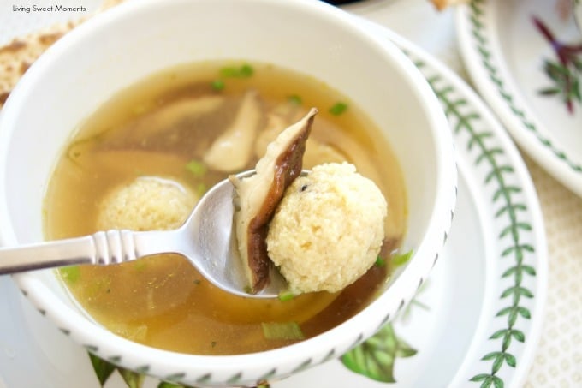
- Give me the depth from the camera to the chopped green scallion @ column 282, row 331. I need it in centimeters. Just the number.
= 26.3
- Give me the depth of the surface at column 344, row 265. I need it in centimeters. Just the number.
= 24.3
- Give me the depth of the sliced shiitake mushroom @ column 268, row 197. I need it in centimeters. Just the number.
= 25.1
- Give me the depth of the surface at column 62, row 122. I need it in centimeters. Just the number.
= 28.1
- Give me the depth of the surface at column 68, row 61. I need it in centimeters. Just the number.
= 26.8
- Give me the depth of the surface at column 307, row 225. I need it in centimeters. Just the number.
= 24.2
